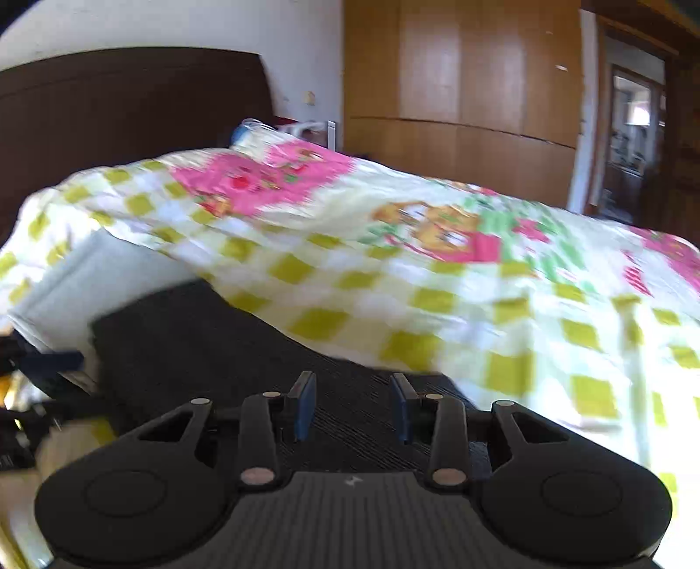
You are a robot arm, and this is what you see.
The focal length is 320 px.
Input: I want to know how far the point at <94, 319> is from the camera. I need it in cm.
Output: approx. 27.2 cm
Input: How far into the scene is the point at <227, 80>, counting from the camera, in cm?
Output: approx. 100.4 cm
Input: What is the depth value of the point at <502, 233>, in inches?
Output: approx. 25.3 in
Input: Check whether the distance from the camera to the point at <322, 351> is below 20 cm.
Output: no
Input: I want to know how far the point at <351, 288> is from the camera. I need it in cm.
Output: approx. 43.1 cm
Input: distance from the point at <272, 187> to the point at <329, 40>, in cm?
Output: approx. 162.7 cm
